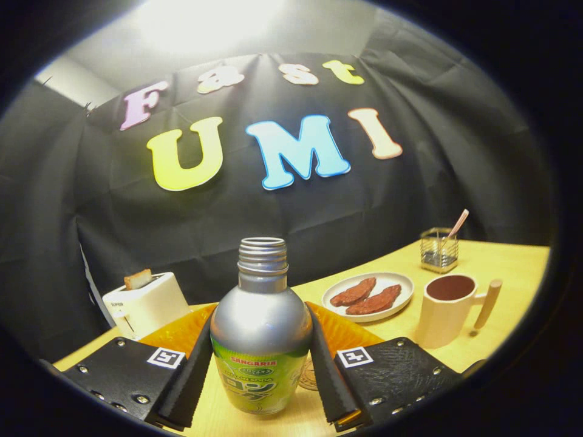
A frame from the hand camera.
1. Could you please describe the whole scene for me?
A gripper with black and orange parts is around a silver bottle with a green label and no cap. Behind it are a white toaster with bread, a plate with two reddish-brown pieces of food, a mug with a wooden-looking handle and a small wire basket. Colourful letters reading "Fast UMI" hang on a black backdrop.
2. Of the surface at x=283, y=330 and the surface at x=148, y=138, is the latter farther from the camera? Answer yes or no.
Yes
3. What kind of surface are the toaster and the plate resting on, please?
They are on a light wood-coloured table.
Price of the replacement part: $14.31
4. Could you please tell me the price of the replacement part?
The replacement part costs $14.31.
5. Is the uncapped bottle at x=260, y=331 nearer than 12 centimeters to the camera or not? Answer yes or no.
Yes
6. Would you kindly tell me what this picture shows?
It shows a fisheye view of a gripper at an open silver bottle, with a toaster, a plate of food and a mug nearby, in front of a black backdrop with colourful letters.
